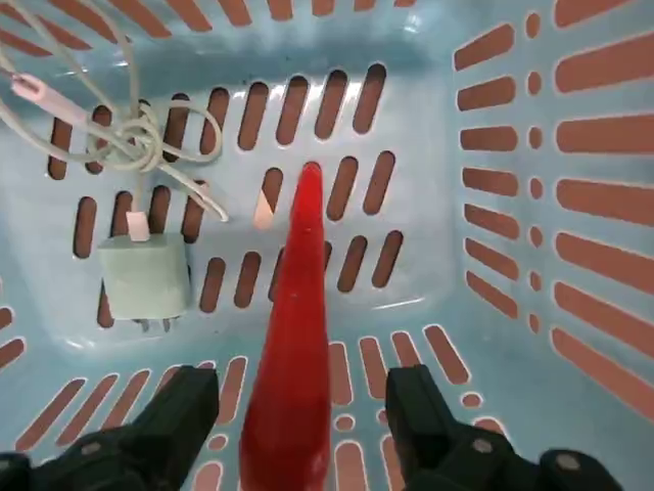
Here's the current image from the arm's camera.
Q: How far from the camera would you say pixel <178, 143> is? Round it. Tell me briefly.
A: The z-distance from the camera to pixel <178, 143> is 22 centimeters.
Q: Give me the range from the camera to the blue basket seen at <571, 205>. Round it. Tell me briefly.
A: The distance between the lens and the blue basket seen at <571, 205> is 13 centimeters.
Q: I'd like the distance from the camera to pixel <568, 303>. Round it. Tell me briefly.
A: Looking through the camera, pixel <568, 303> is about 14 centimeters away.
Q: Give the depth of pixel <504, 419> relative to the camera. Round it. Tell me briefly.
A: Pixel <504, 419> lies at roughly 16 centimeters from the camera.
